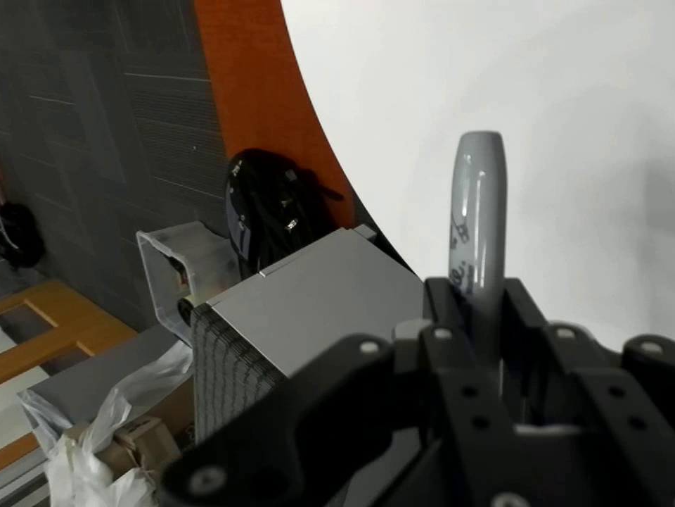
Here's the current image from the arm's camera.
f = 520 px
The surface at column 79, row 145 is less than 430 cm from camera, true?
Yes
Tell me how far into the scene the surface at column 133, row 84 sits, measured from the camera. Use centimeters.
219.4 cm
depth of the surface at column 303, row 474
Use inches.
3.7 in
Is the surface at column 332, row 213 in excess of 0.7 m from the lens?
Yes
